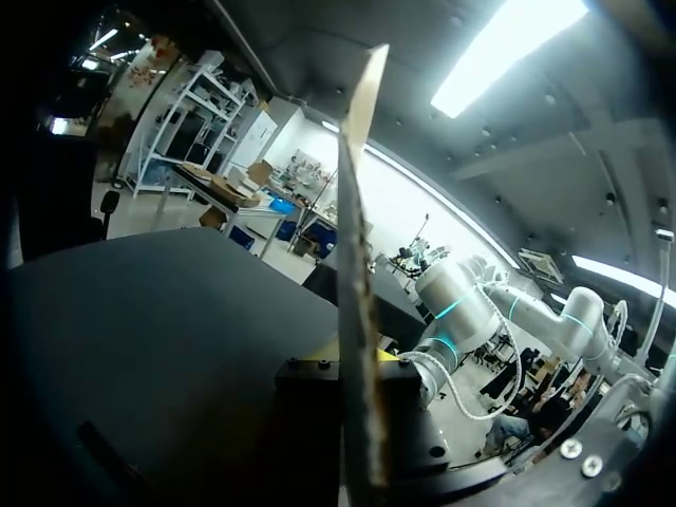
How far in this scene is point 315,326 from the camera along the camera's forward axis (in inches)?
21.88

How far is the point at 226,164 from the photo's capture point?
2954 millimetres

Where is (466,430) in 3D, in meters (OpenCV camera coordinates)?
(1.173, 1.680, 1.490)

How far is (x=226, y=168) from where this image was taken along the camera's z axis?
9.932 ft

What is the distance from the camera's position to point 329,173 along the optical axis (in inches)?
178.04

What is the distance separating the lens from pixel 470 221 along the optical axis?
4.475 m

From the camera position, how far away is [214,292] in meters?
0.420

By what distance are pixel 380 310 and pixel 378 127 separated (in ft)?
13.188

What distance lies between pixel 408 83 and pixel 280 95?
2601mm

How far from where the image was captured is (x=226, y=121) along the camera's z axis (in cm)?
241.3

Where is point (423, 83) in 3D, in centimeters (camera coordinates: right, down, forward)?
(103.5, -246.0, 221.5)

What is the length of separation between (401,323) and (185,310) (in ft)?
3.705

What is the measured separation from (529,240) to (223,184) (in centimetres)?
624.1

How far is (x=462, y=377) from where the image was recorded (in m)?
2.730

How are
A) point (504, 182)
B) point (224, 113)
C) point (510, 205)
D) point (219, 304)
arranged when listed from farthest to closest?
point (510, 205) > point (504, 182) > point (224, 113) > point (219, 304)

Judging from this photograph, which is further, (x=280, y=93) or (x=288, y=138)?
(x=288, y=138)

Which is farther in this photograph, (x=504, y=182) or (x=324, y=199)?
(x=324, y=199)

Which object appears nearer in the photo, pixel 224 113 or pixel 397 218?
pixel 224 113

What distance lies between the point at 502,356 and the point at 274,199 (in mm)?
5712

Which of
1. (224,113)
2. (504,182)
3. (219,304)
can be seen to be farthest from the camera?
(504,182)

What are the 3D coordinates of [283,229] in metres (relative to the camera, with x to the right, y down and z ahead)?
(-1.180, -0.581, 3.924)

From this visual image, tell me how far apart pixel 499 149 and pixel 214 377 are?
3.456 meters

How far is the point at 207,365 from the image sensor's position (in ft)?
0.834
